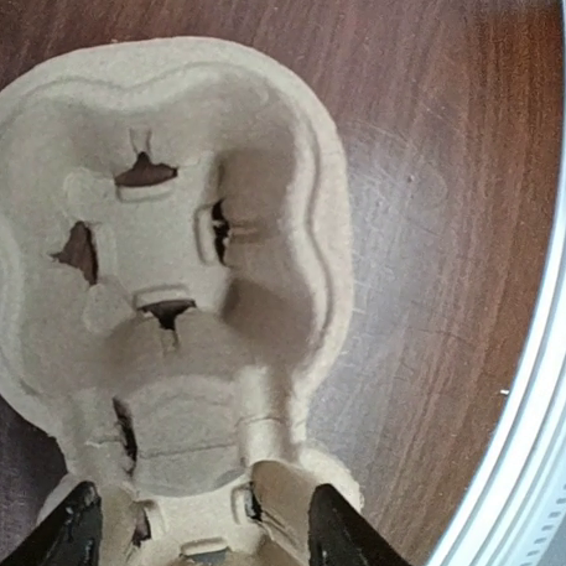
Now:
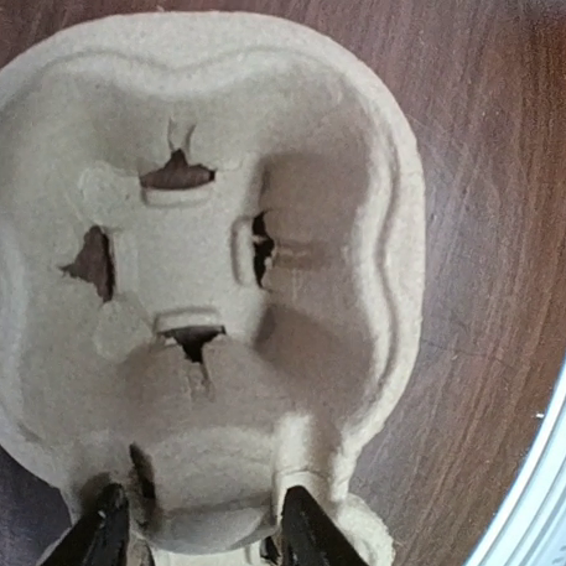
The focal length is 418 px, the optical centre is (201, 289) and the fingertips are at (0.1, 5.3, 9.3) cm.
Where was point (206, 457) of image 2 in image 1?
[175, 401]
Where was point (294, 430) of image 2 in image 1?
[254, 380]
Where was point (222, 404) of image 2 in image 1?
[188, 359]
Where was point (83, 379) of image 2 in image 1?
[74, 349]
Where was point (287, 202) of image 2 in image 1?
[237, 189]
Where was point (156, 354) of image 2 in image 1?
[136, 326]
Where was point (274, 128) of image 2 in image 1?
[221, 127]
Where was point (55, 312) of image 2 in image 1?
[47, 290]
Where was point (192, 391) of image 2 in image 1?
[164, 351]
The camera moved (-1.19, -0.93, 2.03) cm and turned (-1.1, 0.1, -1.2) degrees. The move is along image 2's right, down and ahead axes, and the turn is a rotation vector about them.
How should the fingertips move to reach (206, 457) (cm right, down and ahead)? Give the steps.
Match in image 1: (175, 401)
Lens distortion: too large to triangulate
Depth by eye ≈ 9.0 cm
Right of the camera ≈ 0.1 cm
Down from the camera ≈ 3.8 cm
From the fingertips = (right, down, depth) - fingertips = (0.1, 3.8, 9.0) - (0.1, 5.3, 9.3) = (0.0, -1.5, -0.3) cm
Between the fingers? maybe
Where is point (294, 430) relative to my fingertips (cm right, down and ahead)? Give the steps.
Match in image 1: (254, 380)
Lens distortion: small
Corrected for the turn = (254, 380) rotated by (1.1, -0.1, 1.2) degrees = (251, 373)
Parallax in y = 373 - 430 = -57 px
Pixels from centre = 373 - 289 = 84 px
Depth = (focal length · move down - pixels from centre · move ahead) / parallax = (418 · (-0.93) - 84 · 2.03) / (-57) = (-388.74 - 170.52) / (-57) = -559.26 / (-57) = 9.8 cm
Right of the camera ≈ 2.3 cm
Down from the camera ≈ 3.5 cm
From the fingertips = (right, down, depth) - fingertips = (2.3, 3.5, 9.8) - (0.1, 5.3, 9.3) = (2.2, -1.8, 0.5) cm
Between the fingers? maybe
